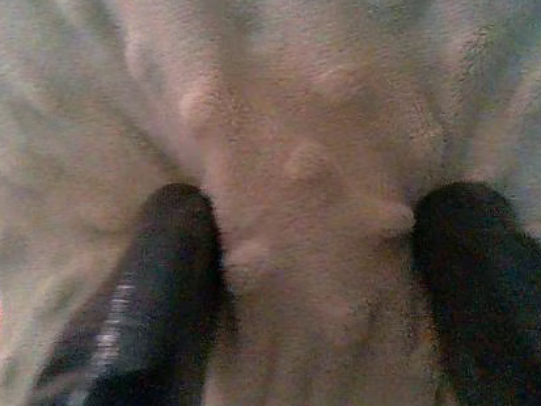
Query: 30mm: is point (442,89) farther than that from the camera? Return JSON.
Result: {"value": true}
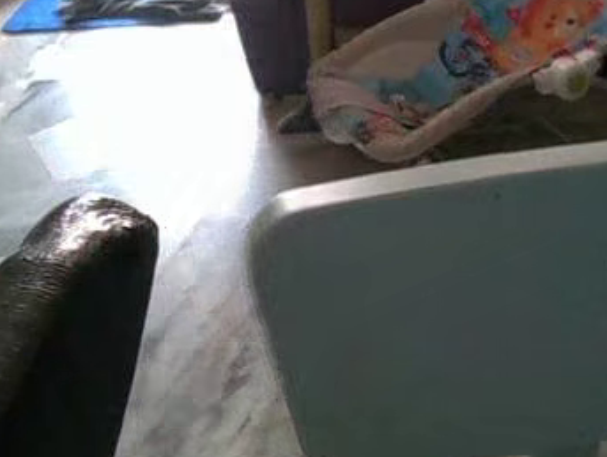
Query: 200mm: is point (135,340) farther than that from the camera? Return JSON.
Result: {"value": false}
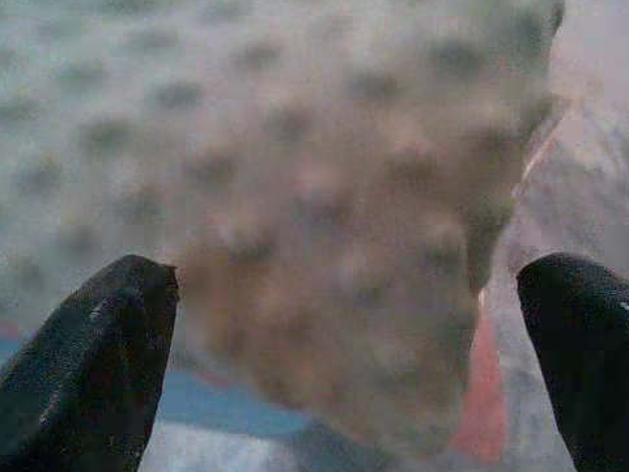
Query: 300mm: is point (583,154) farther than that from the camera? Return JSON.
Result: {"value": true}
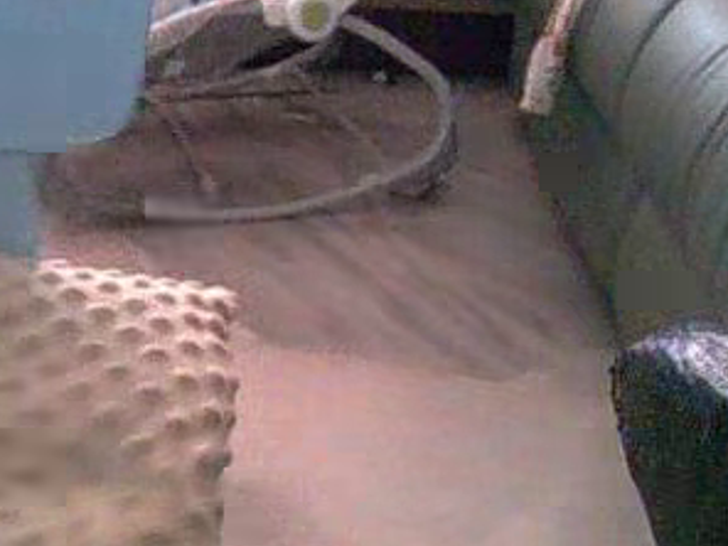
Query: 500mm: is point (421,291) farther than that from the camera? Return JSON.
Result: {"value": true}
